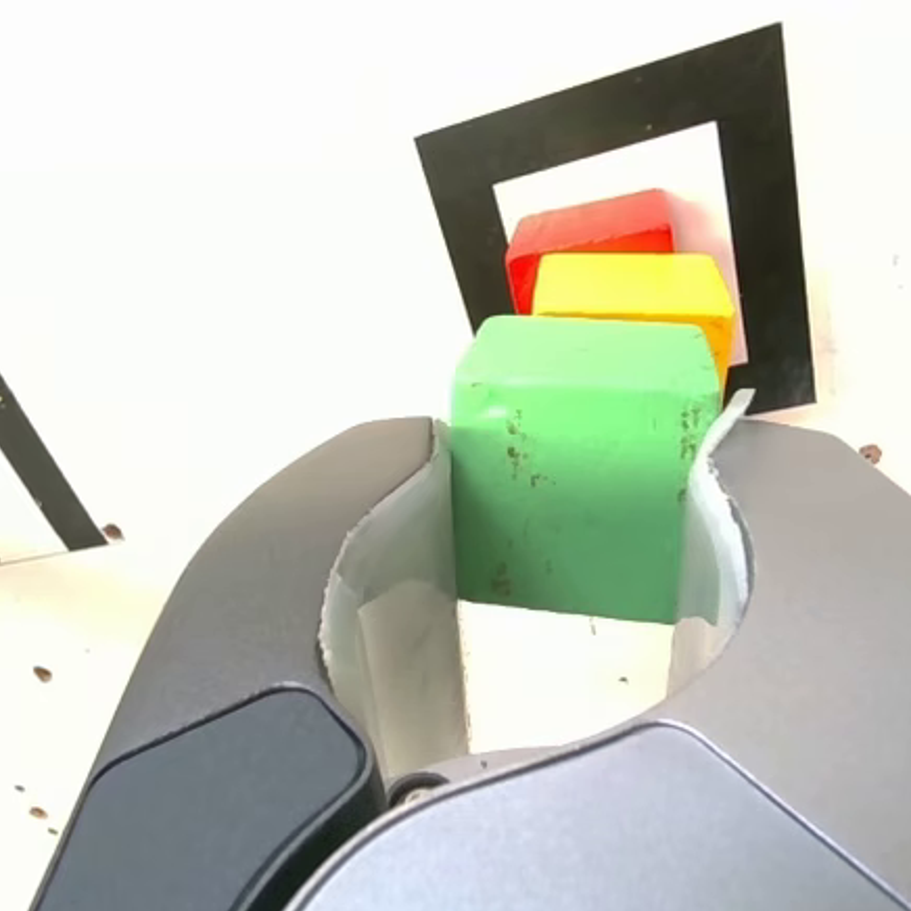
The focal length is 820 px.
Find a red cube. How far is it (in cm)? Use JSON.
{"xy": [634, 224], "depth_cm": 20.0}
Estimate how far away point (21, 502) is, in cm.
32.3
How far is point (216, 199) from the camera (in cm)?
24.5
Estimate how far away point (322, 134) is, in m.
0.230
